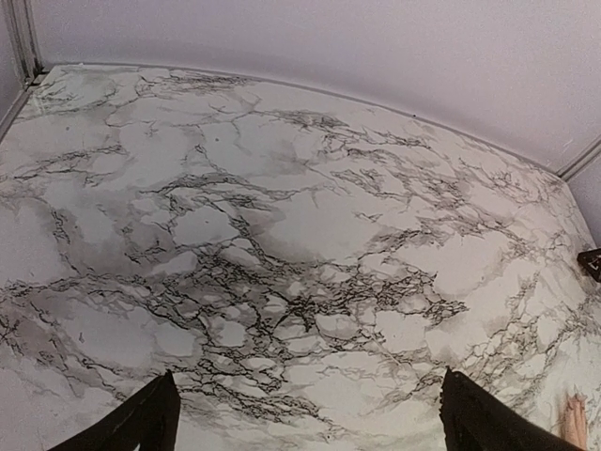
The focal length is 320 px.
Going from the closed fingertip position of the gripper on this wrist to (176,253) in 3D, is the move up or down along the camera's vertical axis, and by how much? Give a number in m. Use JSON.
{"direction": "up", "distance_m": 0.035}

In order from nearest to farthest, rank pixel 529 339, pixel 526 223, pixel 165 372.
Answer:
pixel 165 372
pixel 529 339
pixel 526 223

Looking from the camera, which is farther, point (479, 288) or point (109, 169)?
point (479, 288)

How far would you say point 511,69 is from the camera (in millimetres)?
424

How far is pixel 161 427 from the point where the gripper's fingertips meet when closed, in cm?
4.9

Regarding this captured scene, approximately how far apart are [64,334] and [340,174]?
1.046ft

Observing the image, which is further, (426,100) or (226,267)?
(426,100)

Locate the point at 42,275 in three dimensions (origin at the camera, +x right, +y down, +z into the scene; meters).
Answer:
(-0.221, 0.037, 0.201)

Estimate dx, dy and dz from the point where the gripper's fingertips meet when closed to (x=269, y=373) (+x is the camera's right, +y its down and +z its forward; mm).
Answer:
(-29, 56, 135)

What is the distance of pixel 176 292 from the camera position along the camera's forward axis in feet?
0.777

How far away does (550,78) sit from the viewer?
429 mm

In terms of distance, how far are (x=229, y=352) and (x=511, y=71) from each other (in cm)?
59.6

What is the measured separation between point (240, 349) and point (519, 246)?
1.398 ft

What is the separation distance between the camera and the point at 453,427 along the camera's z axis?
8.0cm

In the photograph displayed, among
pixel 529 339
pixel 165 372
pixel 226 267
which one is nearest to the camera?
pixel 165 372

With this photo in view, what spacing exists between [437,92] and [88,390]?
60.5 centimetres

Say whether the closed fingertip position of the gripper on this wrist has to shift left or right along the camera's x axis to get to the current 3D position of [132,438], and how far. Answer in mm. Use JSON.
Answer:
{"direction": "left", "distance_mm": 47}

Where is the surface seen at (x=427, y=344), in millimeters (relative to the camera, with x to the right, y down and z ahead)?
(119, 110, 282)

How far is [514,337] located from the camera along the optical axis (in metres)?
0.321

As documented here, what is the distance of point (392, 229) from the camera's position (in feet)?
1.117

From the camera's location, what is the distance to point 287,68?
426 mm

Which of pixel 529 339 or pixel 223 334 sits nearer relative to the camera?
pixel 223 334

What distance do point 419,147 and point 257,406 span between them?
0.400 meters

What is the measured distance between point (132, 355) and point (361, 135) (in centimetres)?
36.6

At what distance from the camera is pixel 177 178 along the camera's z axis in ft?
0.951

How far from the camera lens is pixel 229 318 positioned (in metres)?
0.241

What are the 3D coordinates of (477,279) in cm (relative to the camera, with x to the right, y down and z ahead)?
(20.9, 5.8, 34.7)
